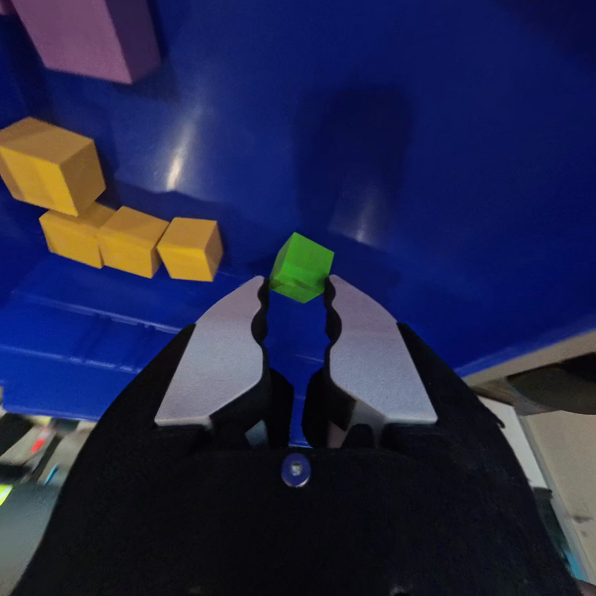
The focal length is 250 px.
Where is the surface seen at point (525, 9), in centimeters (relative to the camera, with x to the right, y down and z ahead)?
(6.9, -8.8, 7.6)

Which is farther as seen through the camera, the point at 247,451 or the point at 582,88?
the point at 582,88

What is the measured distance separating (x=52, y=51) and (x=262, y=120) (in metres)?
0.06

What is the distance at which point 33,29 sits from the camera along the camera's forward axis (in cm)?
6.8

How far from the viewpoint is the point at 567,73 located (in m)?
0.09

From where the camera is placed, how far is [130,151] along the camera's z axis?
0.12m

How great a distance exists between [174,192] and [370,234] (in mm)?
110

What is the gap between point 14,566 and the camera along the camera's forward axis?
2002 millimetres

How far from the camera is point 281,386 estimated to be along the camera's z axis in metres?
0.13

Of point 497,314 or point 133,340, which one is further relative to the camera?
point 497,314

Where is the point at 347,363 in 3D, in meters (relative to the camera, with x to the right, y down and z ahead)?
(0.015, 0.020, 0.077)

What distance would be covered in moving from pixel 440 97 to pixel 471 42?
0.01 meters

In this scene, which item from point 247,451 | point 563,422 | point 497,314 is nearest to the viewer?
point 247,451

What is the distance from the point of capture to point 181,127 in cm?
10.8

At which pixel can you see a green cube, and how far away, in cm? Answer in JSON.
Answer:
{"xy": [301, 267], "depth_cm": 12.6}

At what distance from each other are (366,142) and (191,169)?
8.2 centimetres

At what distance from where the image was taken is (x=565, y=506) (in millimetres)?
2334

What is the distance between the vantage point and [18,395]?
0.11m
